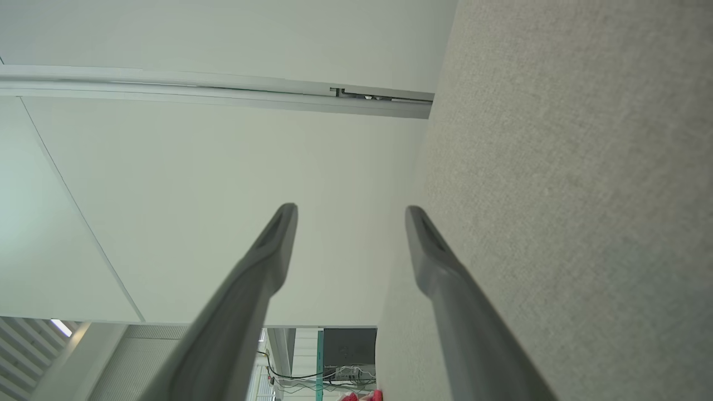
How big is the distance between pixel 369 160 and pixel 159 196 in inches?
24.06

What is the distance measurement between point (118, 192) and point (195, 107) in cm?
36.5

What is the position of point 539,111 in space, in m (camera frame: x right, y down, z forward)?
(0.113, -0.053, 0.164)

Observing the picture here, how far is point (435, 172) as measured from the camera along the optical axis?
32.3 cm

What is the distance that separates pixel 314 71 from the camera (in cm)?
61.2

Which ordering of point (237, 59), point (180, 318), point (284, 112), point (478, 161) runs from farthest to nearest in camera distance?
point (180, 318)
point (284, 112)
point (237, 59)
point (478, 161)

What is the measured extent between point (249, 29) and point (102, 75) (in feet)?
1.173

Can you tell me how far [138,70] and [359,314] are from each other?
109.7cm

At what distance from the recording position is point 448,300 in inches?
2.80

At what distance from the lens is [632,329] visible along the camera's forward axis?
0.362ft

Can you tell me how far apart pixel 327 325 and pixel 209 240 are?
0.648 metres

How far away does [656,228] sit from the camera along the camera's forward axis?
0.103 m

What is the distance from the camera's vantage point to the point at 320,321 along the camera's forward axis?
1.182 meters

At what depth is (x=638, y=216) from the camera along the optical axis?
0.110 metres

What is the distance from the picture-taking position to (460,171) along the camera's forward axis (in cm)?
25.8

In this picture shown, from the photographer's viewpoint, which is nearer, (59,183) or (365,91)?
(365,91)

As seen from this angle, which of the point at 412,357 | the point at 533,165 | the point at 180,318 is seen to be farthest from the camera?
the point at 180,318

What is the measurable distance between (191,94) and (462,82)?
0.617 m

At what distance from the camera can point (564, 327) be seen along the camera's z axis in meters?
0.142

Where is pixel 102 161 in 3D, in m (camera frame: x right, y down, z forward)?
(-0.666, -0.095, 0.691)

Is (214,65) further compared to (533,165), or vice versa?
(214,65)

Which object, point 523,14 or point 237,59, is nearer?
point 523,14

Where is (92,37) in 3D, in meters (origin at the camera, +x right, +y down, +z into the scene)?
(-0.556, -0.339, 0.541)
